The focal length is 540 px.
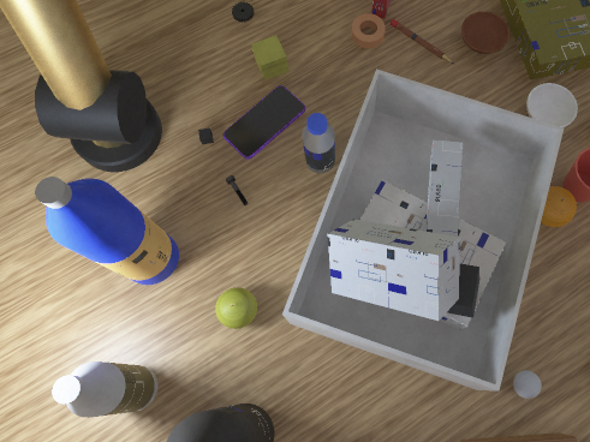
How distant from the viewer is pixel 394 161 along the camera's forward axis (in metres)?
0.897

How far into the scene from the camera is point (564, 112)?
0.894 metres

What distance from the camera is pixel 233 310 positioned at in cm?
79.4

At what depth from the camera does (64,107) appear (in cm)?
81.0

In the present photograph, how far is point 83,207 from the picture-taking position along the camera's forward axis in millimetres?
620

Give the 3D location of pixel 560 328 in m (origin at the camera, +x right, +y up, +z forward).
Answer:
(0.416, -0.169, 0.797)

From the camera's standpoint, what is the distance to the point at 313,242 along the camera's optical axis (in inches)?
29.44

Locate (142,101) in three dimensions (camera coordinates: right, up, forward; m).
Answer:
(-0.239, 0.191, 0.885)

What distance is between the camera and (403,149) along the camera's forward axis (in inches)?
35.53

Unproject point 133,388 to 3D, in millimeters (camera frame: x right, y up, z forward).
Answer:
(-207, -219, 735)

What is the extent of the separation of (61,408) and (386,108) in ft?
2.243

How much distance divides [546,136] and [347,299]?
0.402m

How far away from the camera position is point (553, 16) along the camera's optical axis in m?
0.903

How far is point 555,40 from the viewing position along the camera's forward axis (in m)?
0.889
